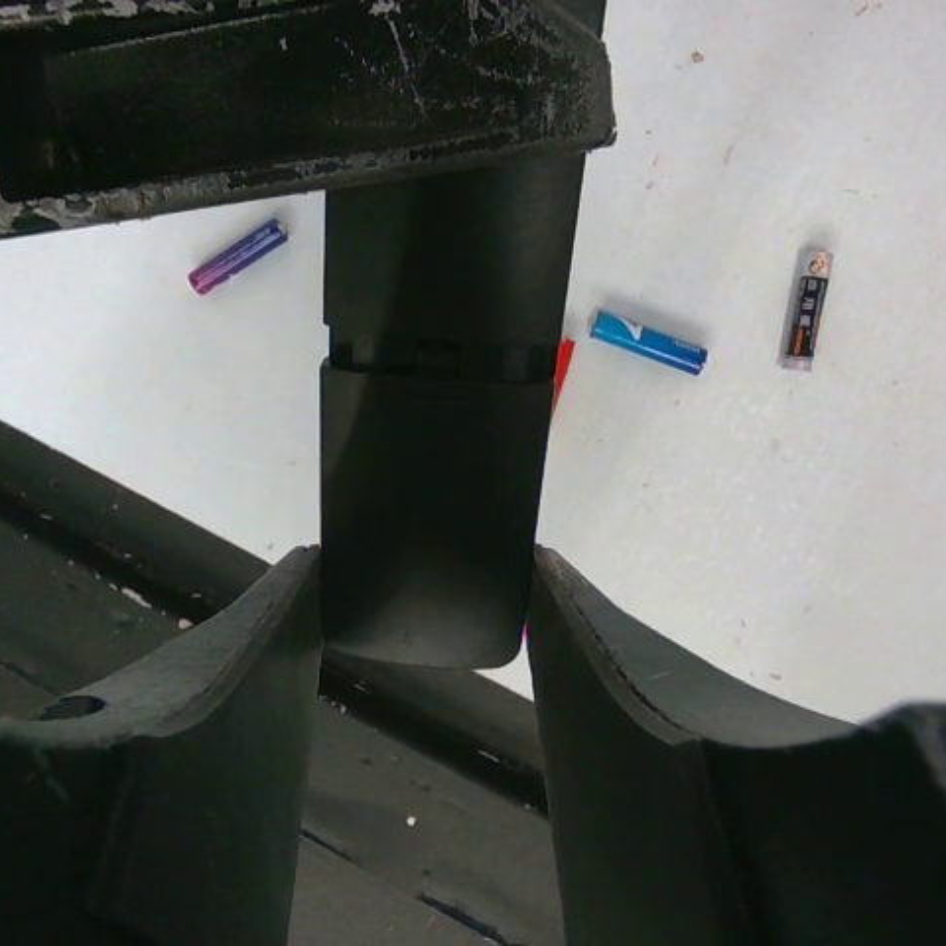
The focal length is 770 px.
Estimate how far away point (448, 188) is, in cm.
11.4
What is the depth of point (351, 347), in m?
0.126
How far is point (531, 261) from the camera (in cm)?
11.8
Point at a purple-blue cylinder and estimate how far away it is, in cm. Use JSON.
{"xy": [261, 241], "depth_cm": 30.3}
